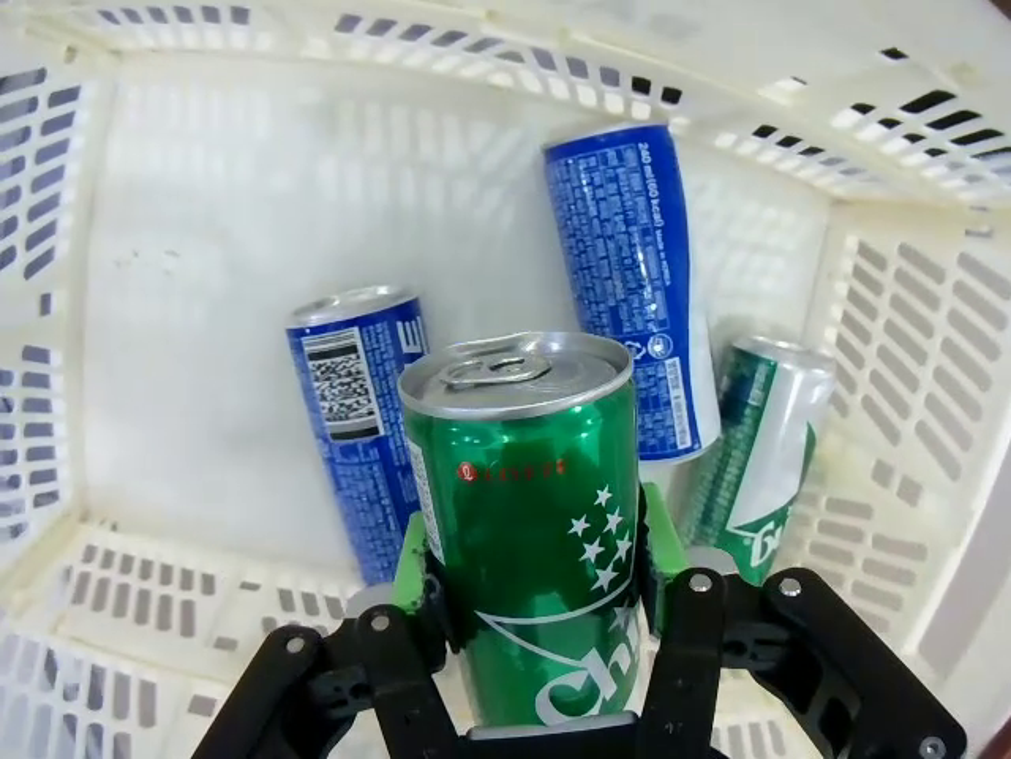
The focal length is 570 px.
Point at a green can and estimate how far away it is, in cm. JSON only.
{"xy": [522, 419], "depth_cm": 10.5}
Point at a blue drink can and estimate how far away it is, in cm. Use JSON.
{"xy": [616, 177], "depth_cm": 19.0}
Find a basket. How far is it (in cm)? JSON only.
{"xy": [215, 165], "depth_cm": 21.3}
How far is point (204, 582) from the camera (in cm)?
23.4
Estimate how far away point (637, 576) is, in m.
0.129
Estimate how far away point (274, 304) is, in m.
0.233
